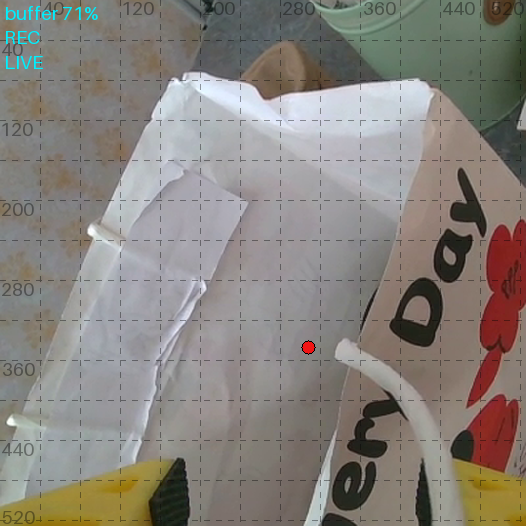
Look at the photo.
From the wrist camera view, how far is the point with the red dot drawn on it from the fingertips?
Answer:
0.193m
